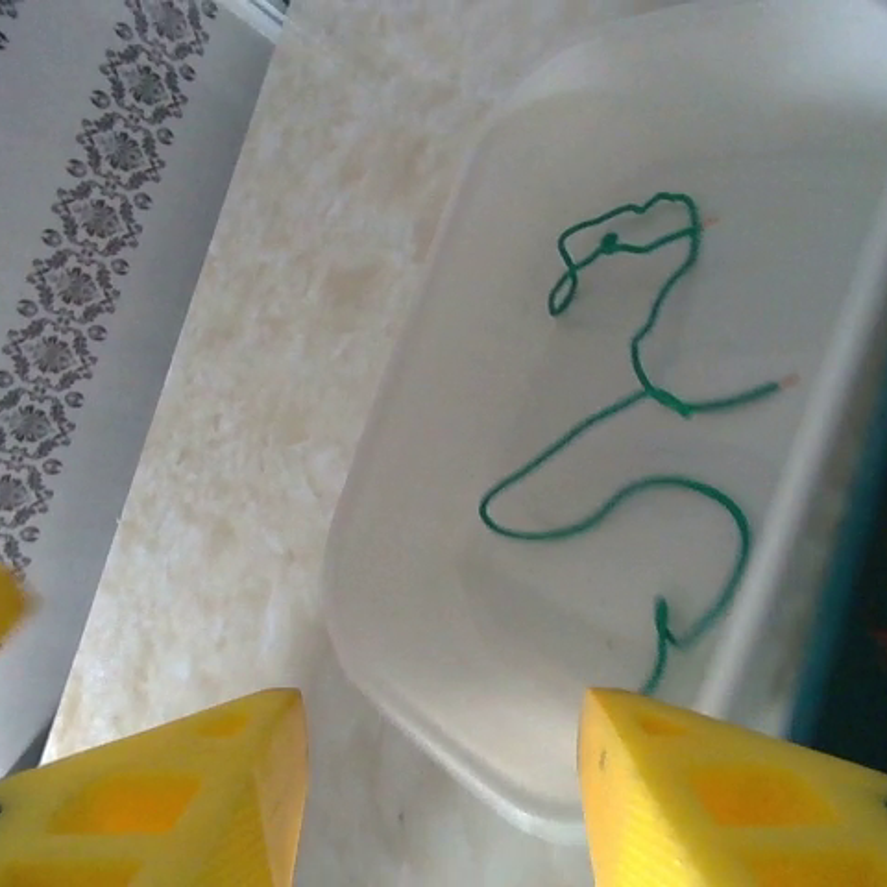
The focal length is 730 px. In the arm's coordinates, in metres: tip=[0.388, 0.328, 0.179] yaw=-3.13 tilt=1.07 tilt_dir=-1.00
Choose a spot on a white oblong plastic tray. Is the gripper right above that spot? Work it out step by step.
White oblong plastic tray: pixel (780, 111)
Going straight down, the gripper lands at: (845, 731)
Gap right in the picture ≈ 0.026 m (measured in the arm's xy plane; from this camera angle, the point appears left of the landing spot)
Gap up in the picture ≈ 0.193 m
Picture right, in the arm's axes = (cos(yaw), sin(yaw)) = (cos(-3.13), sin(-3.13)) = (-1.000, -0.012)
Picture up, in the arm's axes = (-sin(yaw), cos(yaw)) = (0.012, -1.000)
Move = gap right · picture right + gap up · picture up = 0.026 · (-1.000, -0.012) + 0.193 · (0.012, -1.000) = (-0.024, -0.193) m
Target = tip + move = (0.388, 0.328) + (-0.024, -0.193) = (0.364, 0.135) m
Distance to move = √((-0.024)² + (-0.193)²) = 0.194 m
Lined up (within 0.02 m)? 0.194 ≥ 0.02, so no
